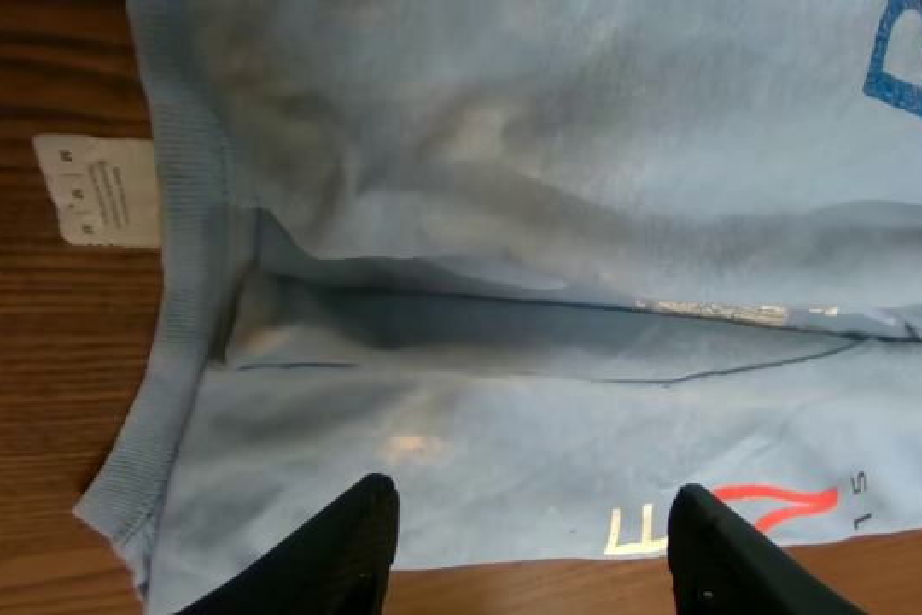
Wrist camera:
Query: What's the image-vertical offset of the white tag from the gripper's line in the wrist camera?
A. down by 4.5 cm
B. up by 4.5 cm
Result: B. up by 4.5 cm
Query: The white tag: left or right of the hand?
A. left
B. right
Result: A. left
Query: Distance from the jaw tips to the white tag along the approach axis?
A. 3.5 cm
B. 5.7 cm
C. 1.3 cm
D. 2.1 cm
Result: B. 5.7 cm
